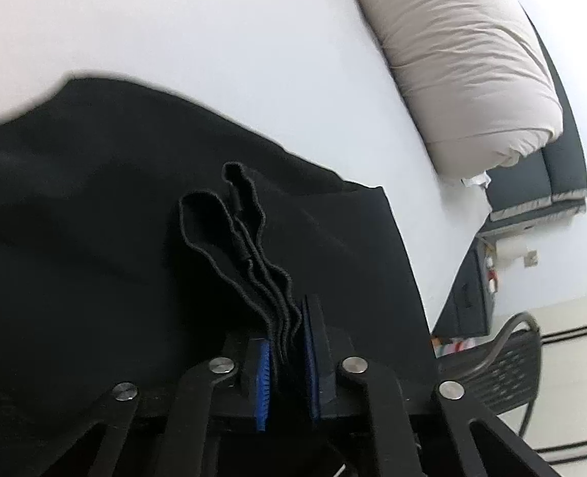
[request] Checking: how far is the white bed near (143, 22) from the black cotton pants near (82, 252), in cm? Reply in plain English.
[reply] About 13.2 centimeters apart.
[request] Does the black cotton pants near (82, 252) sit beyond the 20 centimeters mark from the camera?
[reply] no
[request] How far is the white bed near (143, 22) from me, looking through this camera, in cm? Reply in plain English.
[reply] Estimated at 13.2 centimeters.
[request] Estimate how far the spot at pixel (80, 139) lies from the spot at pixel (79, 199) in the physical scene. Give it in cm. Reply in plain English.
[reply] The distance is about 2.6 centimeters.
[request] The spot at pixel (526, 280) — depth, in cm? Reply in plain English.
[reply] Somewhere near 141.6 centimeters.
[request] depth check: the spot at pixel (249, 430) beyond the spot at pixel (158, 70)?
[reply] no
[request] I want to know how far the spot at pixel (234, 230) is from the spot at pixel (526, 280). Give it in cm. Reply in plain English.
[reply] That's roughly 188.1 centimeters.
